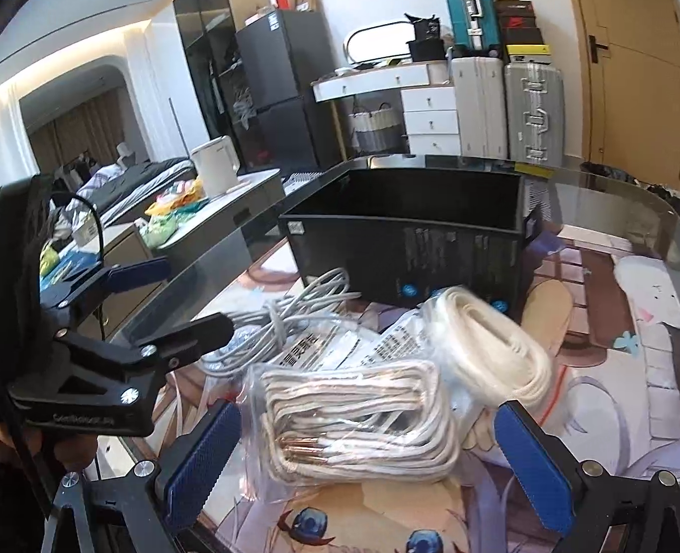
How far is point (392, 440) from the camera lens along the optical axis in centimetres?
12.0

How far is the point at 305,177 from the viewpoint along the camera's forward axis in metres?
2.35

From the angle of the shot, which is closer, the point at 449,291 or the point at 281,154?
the point at 449,291

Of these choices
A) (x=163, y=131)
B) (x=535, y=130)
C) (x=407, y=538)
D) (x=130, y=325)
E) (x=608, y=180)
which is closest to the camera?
(x=407, y=538)

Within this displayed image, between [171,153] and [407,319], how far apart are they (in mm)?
3813

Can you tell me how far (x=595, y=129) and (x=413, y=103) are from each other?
1.33m

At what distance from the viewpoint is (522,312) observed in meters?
0.20

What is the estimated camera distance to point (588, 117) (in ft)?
4.66

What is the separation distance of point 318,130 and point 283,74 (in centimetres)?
55.0

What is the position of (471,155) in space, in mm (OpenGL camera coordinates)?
(801, 787, -1721)

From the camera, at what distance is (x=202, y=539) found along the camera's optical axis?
110 millimetres

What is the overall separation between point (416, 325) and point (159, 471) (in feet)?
0.51

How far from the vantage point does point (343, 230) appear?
8.40 inches

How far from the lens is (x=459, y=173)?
0.836ft

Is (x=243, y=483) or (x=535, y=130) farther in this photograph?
(x=535, y=130)

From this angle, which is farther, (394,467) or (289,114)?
(289,114)

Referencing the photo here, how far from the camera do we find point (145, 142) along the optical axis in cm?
293.0

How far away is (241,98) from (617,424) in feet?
10.04

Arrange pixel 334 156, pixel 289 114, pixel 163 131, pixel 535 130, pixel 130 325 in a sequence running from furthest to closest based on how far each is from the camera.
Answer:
pixel 163 131 → pixel 334 156 → pixel 289 114 → pixel 535 130 → pixel 130 325

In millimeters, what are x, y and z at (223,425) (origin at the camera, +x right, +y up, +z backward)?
(-41, -49, -90)

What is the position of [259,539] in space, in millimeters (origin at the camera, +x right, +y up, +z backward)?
(-46, -130, -110)

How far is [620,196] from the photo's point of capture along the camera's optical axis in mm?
358

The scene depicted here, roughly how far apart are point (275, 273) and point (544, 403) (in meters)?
0.27
